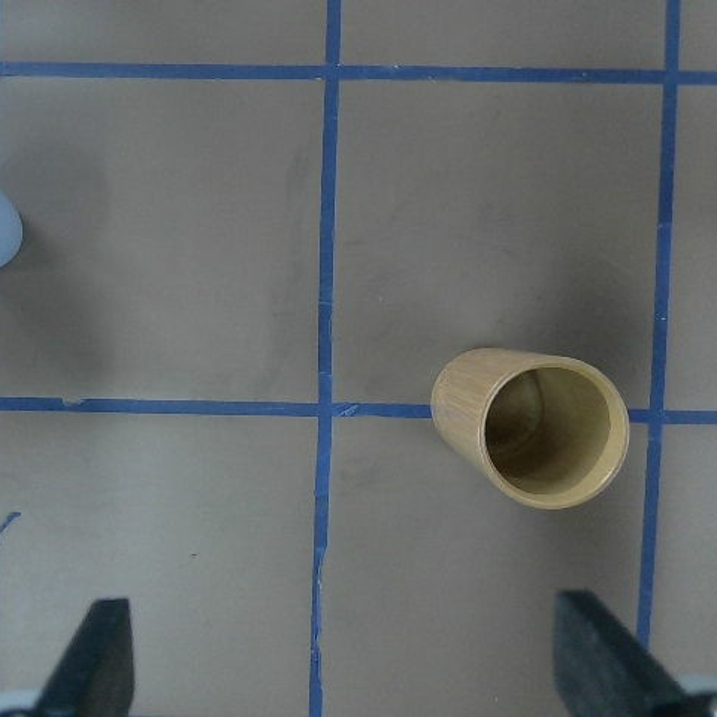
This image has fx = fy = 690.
Only counting the approach direction, the cup at column 538, row 418 is forward of the fingertip plane by 32 centimetres.
To line the gripper up with the cup at column 538, row 418, it needs to move 16 centimetres right.
